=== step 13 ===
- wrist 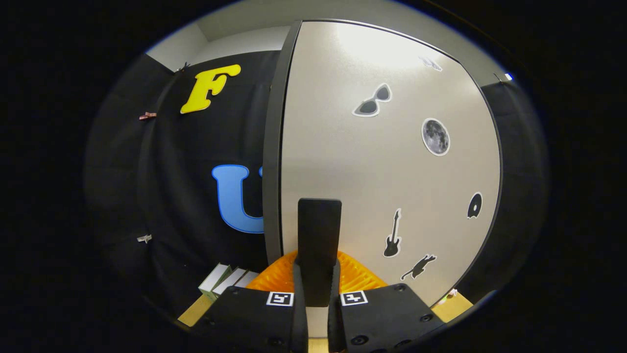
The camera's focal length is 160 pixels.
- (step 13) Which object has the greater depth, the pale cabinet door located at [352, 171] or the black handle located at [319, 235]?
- The pale cabinet door.
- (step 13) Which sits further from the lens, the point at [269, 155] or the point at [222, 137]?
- The point at [222, 137].
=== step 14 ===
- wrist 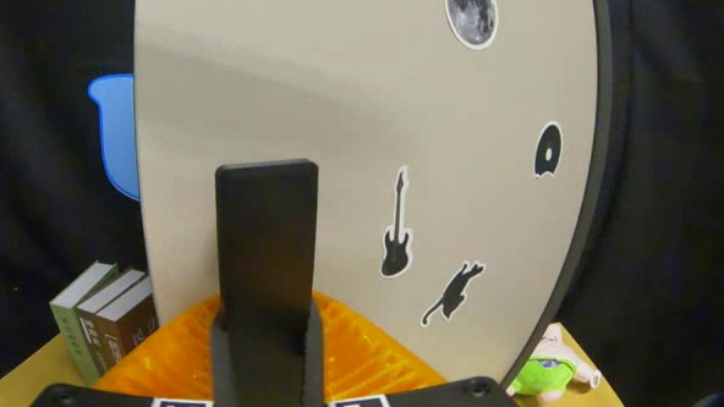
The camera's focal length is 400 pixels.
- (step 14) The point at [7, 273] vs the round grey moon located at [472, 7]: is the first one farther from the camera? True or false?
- True.
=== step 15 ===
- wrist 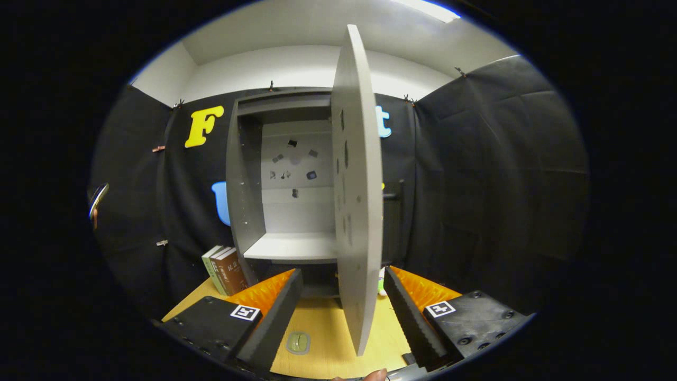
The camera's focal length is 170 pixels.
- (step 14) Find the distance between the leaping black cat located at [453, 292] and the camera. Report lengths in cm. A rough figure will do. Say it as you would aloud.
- Eighteen centimetres.
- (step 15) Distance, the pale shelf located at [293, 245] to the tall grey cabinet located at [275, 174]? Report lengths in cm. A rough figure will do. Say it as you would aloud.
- Thirty-eight centimetres.
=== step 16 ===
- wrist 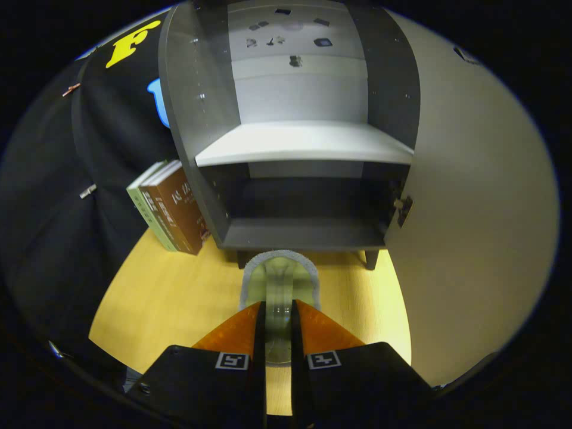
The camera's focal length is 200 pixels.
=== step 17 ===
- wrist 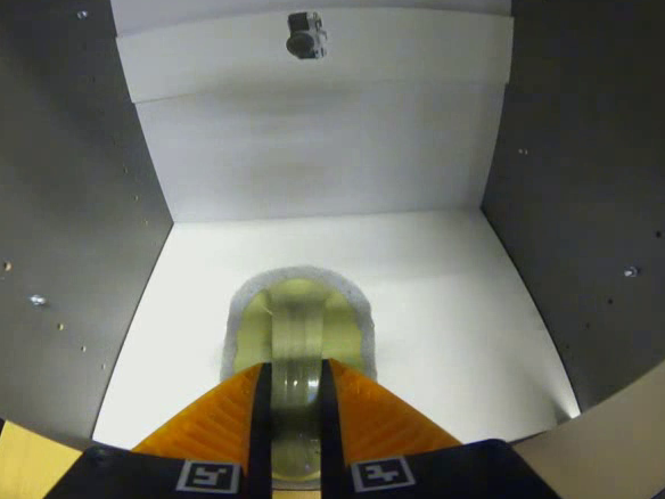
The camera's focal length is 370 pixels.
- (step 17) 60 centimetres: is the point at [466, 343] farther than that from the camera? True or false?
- False.
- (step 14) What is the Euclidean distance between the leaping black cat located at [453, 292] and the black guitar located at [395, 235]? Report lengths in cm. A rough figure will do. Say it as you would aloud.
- Five centimetres.
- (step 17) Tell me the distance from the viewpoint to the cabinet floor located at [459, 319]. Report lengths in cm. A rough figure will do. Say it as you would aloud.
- Twenty-eight centimetres.
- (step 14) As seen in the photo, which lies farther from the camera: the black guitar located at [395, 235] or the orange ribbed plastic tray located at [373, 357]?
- The black guitar.
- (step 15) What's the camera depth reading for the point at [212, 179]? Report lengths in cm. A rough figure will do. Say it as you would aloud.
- Seventy-eight centimetres.
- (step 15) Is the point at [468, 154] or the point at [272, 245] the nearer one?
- The point at [272, 245].
